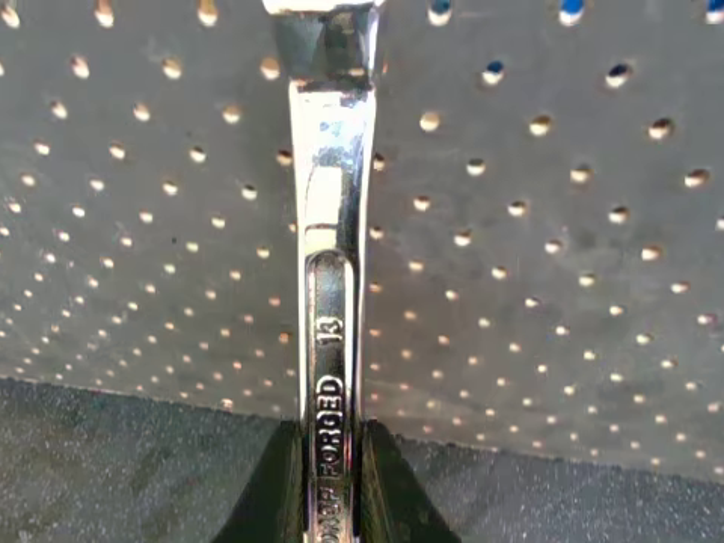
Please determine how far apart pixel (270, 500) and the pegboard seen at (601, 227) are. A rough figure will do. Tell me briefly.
About 4 inches, straight-line.

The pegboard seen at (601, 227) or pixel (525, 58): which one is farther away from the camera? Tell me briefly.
The pegboard seen at (601, 227) is deeper.

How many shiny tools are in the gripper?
Just one

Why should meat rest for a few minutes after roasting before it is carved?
Resting helps the meat hold on to its juices when it is cut.

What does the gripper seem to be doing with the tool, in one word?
Holding

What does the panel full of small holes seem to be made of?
It seems to be made of grey metal.

